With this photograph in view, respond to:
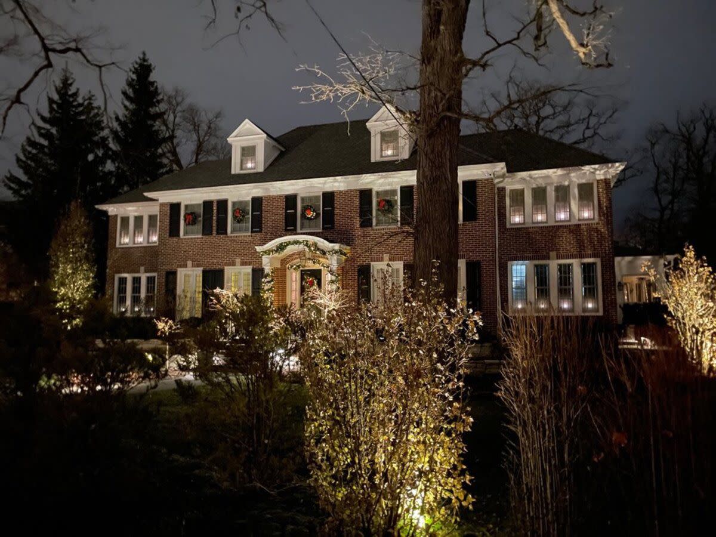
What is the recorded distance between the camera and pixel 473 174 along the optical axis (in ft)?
55.0

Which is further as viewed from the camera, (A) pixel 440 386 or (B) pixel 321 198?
(B) pixel 321 198

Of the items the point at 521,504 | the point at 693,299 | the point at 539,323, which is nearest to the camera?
the point at 521,504

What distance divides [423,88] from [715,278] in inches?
247

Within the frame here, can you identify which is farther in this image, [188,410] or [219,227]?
[219,227]

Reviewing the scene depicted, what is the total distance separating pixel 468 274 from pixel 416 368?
45.3ft

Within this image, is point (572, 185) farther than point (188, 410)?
Yes

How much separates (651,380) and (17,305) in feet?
15.0

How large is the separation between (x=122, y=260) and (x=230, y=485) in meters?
19.7

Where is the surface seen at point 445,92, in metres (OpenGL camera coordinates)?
(1.08, 2.18, -6.45)

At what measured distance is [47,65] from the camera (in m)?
7.07

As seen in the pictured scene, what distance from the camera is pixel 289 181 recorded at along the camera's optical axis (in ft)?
60.2

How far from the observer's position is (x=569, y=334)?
479 cm

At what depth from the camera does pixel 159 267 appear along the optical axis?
20281 mm

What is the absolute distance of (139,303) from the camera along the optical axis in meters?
21.1

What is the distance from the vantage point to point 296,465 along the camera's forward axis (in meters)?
4.50

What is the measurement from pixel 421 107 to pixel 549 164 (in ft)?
36.7

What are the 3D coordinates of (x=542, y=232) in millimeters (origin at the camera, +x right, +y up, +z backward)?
(5920, 1157, -16672)

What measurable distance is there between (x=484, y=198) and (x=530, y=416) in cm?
1408

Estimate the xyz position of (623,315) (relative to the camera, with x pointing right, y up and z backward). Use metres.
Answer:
(10.55, -1.86, -20.64)

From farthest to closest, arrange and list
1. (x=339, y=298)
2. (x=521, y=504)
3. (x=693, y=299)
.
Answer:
(x=339, y=298)
(x=693, y=299)
(x=521, y=504)

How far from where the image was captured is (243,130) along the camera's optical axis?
65.5ft

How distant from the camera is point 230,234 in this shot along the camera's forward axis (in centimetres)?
1945
